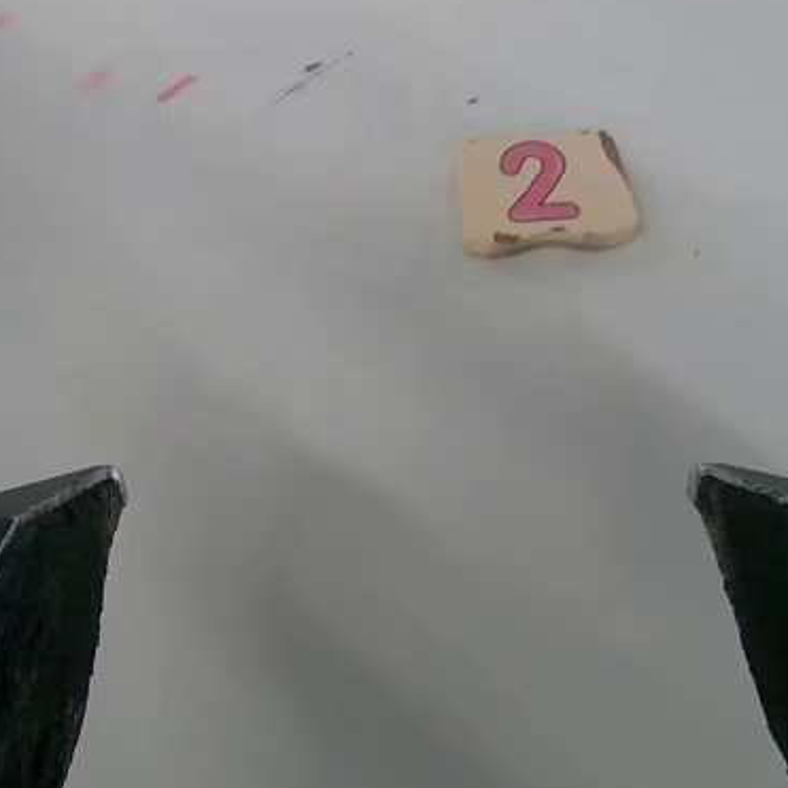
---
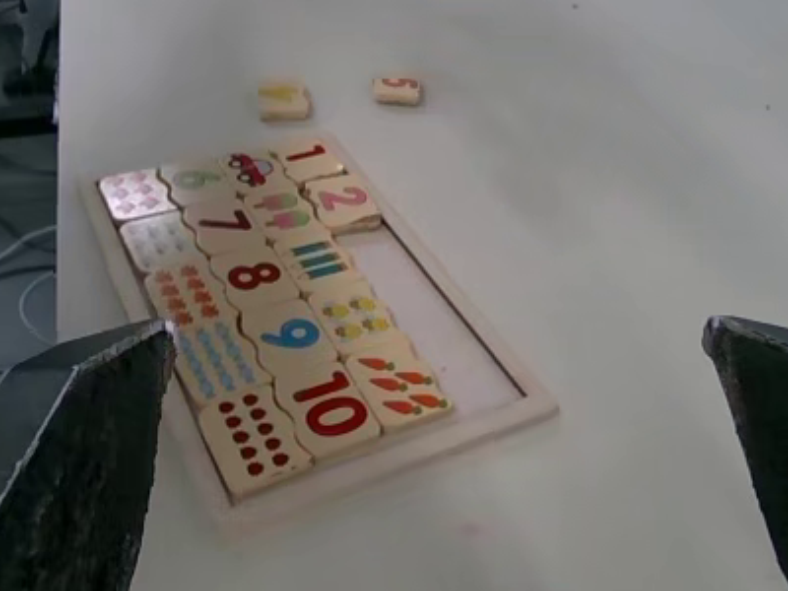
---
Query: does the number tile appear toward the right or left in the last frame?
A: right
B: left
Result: B: left
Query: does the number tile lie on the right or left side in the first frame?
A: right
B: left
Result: A: right
